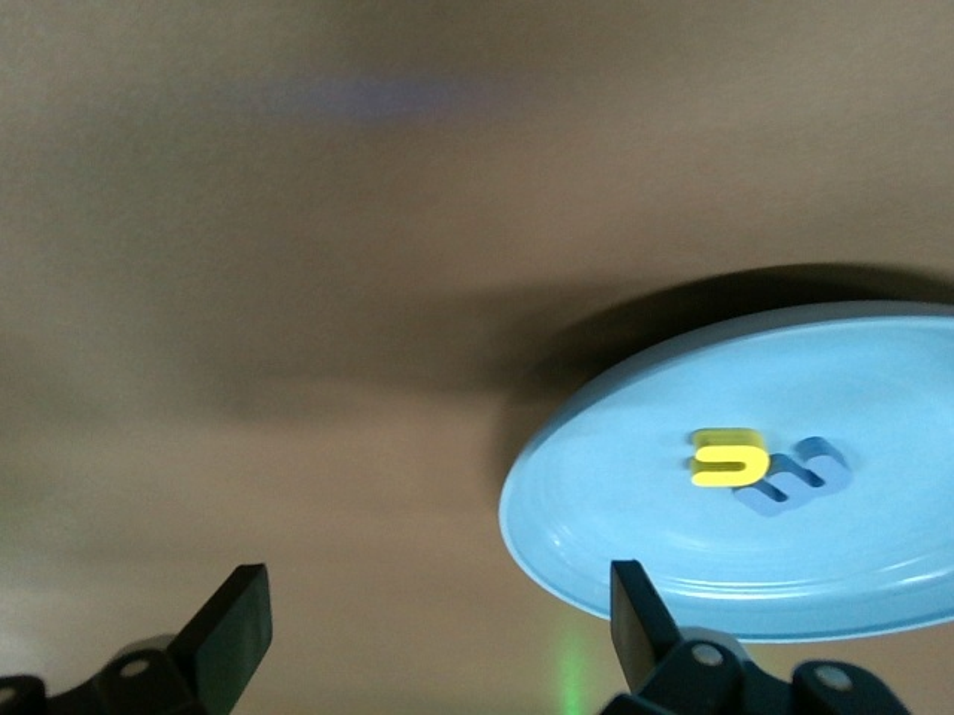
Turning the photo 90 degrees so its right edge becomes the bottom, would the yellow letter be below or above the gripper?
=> below
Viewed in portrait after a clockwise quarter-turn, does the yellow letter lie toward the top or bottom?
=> bottom
